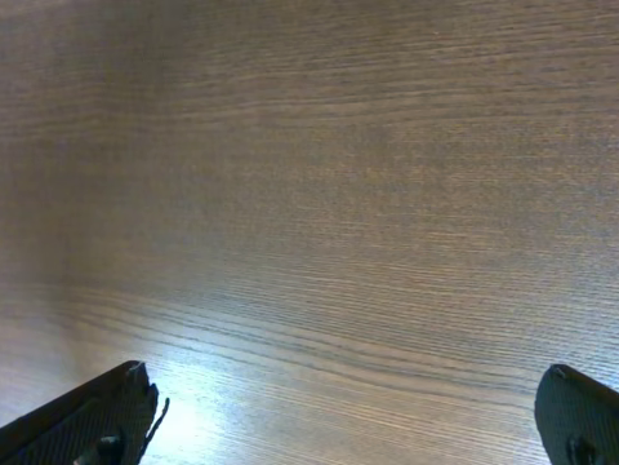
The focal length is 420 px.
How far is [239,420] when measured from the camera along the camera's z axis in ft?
1.092

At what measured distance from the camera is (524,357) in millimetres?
233

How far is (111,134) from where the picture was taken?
1.141ft

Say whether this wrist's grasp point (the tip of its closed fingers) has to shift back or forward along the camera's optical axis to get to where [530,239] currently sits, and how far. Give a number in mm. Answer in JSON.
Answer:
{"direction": "forward", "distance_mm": 128}

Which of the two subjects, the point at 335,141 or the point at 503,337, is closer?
the point at 503,337

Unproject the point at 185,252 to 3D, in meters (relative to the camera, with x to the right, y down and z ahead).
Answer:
(-0.095, 0.015, 0.332)

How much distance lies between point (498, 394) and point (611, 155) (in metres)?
0.149

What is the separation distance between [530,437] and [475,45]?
0.228 meters

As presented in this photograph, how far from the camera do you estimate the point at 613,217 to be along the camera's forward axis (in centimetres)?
20.3

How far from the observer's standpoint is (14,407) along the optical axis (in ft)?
1.517

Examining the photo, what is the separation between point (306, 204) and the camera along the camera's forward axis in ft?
0.918

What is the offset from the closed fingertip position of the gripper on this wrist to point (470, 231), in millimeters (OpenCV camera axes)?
(86, -35, 141)

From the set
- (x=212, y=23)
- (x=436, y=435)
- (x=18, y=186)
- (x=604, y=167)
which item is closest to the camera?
(x=604, y=167)

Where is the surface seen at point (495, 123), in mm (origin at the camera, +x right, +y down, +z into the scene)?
(103, -60, 222)

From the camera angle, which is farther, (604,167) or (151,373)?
(151,373)

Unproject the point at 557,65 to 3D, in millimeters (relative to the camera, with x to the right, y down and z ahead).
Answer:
(128, -86, 205)

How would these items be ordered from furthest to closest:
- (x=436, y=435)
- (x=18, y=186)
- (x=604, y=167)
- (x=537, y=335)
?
(x=18, y=186) > (x=436, y=435) > (x=537, y=335) > (x=604, y=167)

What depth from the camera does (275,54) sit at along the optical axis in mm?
275

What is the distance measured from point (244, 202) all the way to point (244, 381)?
13.7cm

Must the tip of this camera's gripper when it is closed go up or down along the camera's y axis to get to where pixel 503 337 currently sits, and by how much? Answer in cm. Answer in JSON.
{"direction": "down", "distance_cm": 2.7}

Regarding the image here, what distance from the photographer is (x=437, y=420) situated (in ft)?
0.858

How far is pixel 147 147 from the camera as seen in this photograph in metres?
0.334

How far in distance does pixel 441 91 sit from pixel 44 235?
1.211 feet

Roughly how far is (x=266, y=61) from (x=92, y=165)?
18.3cm

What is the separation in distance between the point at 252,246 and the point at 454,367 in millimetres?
158

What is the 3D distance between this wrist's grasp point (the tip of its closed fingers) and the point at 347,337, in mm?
190

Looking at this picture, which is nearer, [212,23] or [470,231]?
[470,231]
